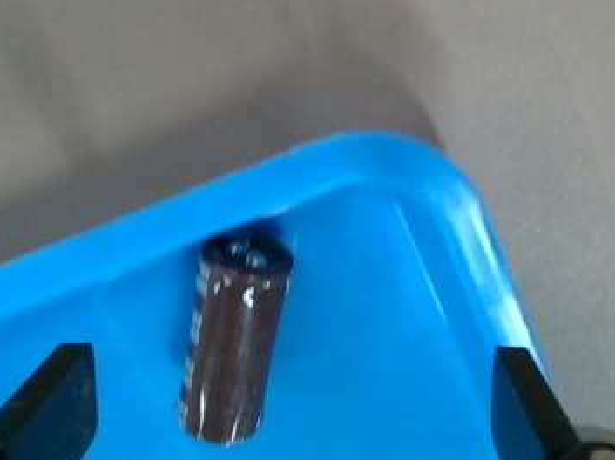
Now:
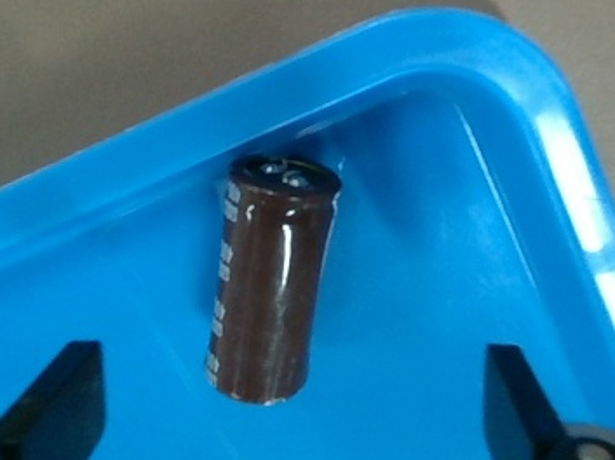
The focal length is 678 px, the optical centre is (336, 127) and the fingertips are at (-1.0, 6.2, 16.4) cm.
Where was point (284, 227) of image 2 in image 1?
[246, 301]
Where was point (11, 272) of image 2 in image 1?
[7, 326]
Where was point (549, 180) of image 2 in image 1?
[464, 273]
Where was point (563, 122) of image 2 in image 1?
[477, 227]
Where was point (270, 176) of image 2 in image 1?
[235, 257]
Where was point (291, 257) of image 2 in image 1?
[252, 324]
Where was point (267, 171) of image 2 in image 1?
[233, 251]
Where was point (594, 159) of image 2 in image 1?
[501, 258]
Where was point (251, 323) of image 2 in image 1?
[216, 379]
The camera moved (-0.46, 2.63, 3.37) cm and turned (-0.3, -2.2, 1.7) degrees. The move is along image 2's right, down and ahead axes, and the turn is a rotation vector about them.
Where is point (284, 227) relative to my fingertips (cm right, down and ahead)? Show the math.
In image 1: (246, 301)
Lens distortion: small
Corrected for the turn = (246, 301) rotated by (0.3, 2.2, -1.7) degrees = (278, 299)
Shift in y = 299 - 227 = 72 px
Pixels from centre = 299 - 127 = 172 px
Depth = (focal length · move down - pixels from centre · move ahead) / shift = (678 · 2.63 - 172 · 3.37) / 72 = (1783.14 - 579.64) / 72 = 1203.5 / 72 = 16.7 cm
Right of the camera = (x - centre x) · depth / focal length = (284 - 336) · 16.7 / 678 = -1.3 cm
Down from the camera = (y - centre y) · depth / focal length = (227 - 127) · 16.7 / 678 = 2.5 cm
From the fingertips = (right, down, depth) - fingertips = (-1.3, 2.5, 16.7) - (-1.0, 6.2, 16.4) = (-0.3, -3.7, 0.3) cm
Between the fingers? no
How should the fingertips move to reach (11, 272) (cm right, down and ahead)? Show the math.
In image 1: (7, 326)
Lens distortion: small
Corrected for the turn = (7, 326) rotated by (0.3, 2.2, -1.7) degrees = (45, 328)
Shift in y = 328 - 272 = 56 px
Pixels from centre = 328 - 127 = 201 px
Depth = (focal length · move down - pixels from centre · move ahead) / shift = (678 · 2.63 - 201 · 3.37) / 56 = (1783.14 - 677.37) / 56 = 1105.77 / 56 = 19.7 cm
Right of the camera = (x - centre x) · depth / focal length = (11 - 336) · 19.7 / 678 = -9.4 cm
Down from the camera = (y - centre y) · depth / focal length = (272 - 127) · 19.7 / 678 = 4.2 cm
From the fingertips = (right, down, depth) - fingertips = (-9.4, 4.2, 19.7) - (-1.0, 6.2, 16.4) = (-8.4, -2.0, 3.3) cm
Between the fingers? no
